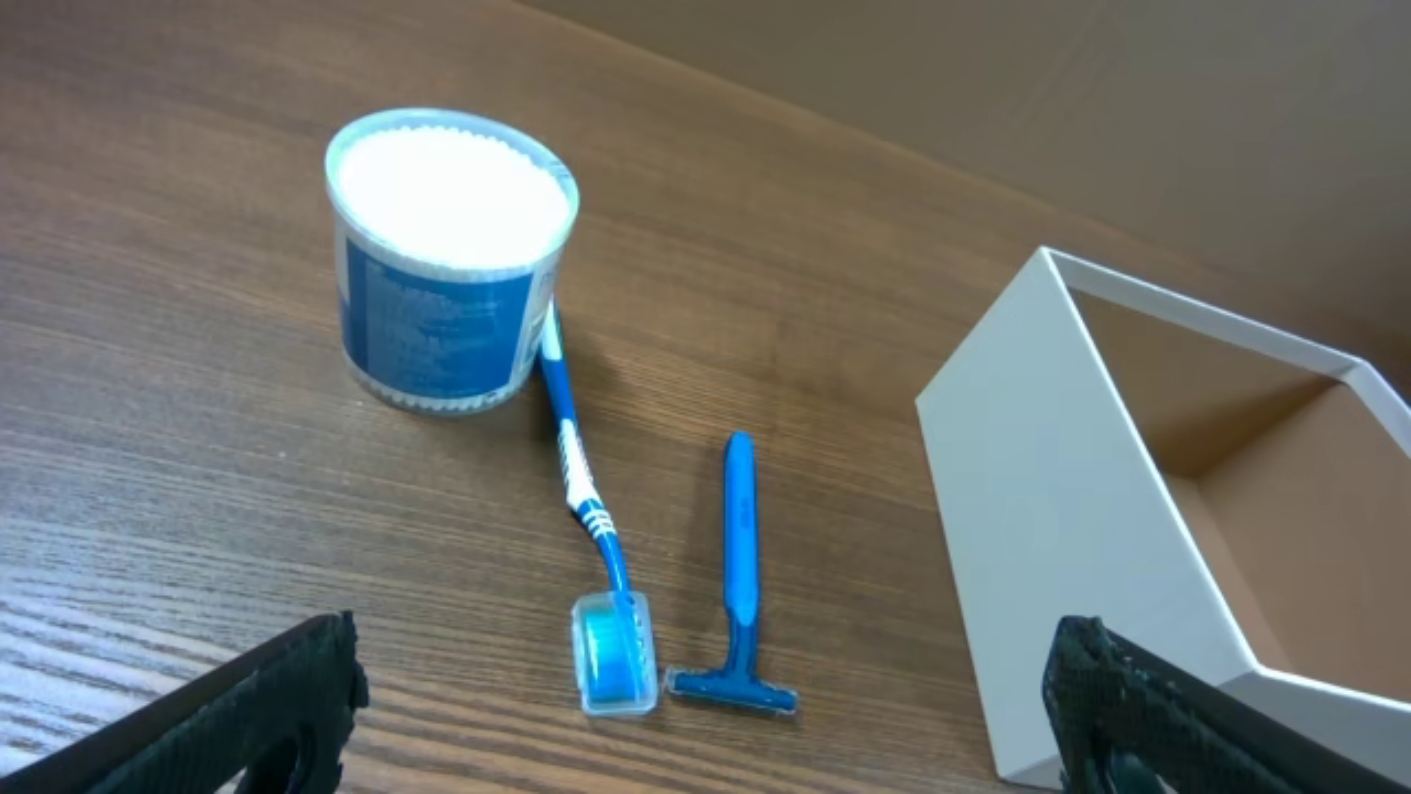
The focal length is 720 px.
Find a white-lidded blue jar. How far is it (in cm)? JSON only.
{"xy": [453, 195], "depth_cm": 23.4}
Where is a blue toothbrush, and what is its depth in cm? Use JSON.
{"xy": [614, 658], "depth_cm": 22.3}
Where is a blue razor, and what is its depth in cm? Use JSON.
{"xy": [733, 687], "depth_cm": 23.1}
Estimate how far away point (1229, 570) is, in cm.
36.7
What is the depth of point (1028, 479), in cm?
26.4
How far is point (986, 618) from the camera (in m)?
0.270
